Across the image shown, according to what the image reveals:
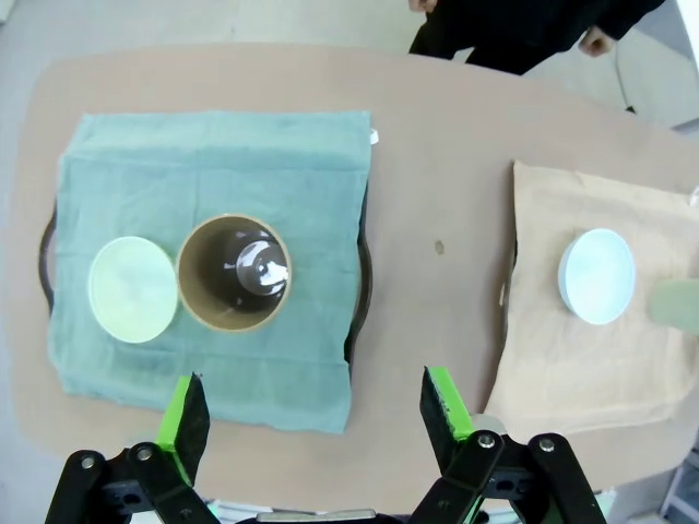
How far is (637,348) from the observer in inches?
18.14

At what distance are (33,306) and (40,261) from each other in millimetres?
89

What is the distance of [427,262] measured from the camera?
1.485 feet

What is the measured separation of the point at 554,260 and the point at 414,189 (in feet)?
0.654

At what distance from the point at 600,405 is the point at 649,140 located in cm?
40.7

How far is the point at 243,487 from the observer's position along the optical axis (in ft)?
1.474

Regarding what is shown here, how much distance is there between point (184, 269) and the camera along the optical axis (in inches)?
11.23

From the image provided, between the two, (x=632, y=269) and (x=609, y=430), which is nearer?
(x=632, y=269)

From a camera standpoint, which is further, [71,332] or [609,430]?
[609,430]

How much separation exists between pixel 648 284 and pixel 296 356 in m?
0.500

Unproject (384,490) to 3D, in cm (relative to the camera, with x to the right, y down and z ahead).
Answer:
(5.1, 29.0, 45.7)

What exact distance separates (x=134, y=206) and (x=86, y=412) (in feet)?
0.955

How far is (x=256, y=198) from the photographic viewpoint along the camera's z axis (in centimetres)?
43.1

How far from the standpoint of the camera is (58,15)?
48.76 inches

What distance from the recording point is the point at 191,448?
0.356ft

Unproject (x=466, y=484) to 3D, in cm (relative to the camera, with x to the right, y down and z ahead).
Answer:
(3.0, 5.3, 8.4)

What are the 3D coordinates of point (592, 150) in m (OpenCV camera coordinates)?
(0.342, -0.162, 0.461)

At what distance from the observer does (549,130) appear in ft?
1.501

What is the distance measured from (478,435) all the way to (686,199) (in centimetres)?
65.6

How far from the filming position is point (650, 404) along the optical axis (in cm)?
44.5
